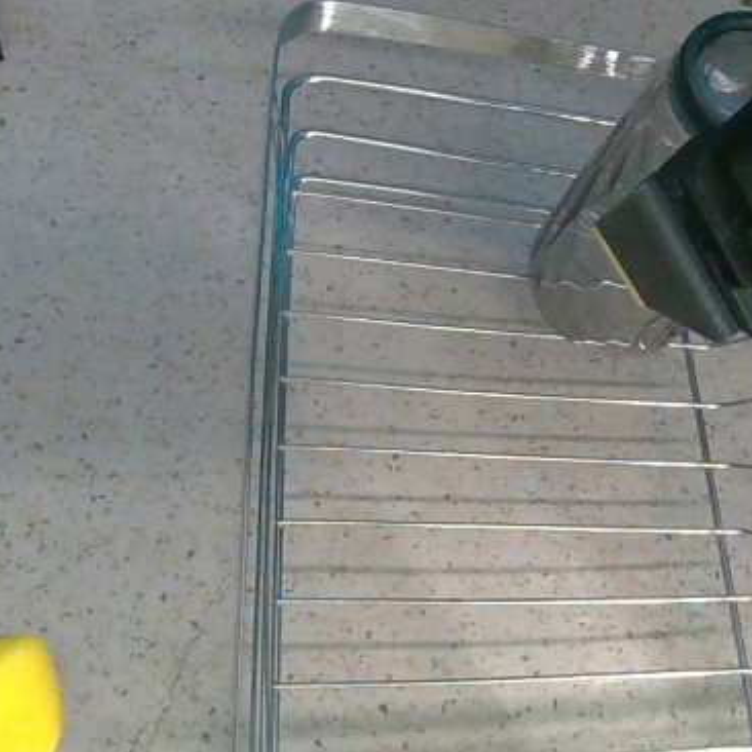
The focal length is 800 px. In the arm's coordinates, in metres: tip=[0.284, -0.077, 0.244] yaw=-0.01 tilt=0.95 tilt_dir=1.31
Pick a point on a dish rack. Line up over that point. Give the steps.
Dish rack: at (576, 588)
Going straight down, the gripper lands at: (257, 735)
Error right in the picture ≈ 0.132 m
Error up in the picture ≈ 0.062 m
Picture right, in the arm's axes = (cos(yaw), sin(yaw)) = (cos(-0.01), sin(-0.01)) = (1.000, -0.010)
Picture up, in the arm's axes = (-sin(yaw), cos(yaw)) = (0.010, 1.000)
Move = error right × picture right + error up × picture up = 0.132 × (1.000, -0.010) + 0.062 × (0.010, 1.000) = (0.133, 0.061) m
Goal = tip + move = (0.284, -0.077) + (0.133, 0.061) = (0.417, -0.016) m
Distance to move = √(0.133² + 0.061²) = 0.146 m
Lined up to begin with (within 0.02 m)? 0.146 ≥ 0.02, so no
